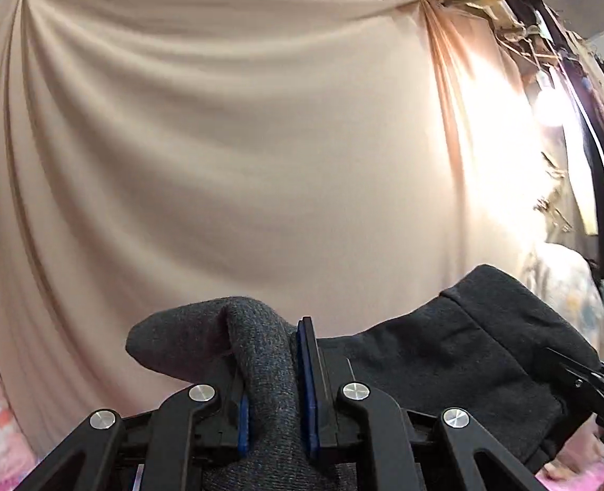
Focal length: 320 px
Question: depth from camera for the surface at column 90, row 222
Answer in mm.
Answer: 440

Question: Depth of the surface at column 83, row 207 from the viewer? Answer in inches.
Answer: 17.1

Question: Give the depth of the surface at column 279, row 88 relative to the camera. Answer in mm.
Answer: 537

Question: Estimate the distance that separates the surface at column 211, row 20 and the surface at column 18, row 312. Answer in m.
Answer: 0.678

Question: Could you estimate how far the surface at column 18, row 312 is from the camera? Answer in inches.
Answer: 17.1

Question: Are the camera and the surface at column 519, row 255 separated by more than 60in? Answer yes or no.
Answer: No

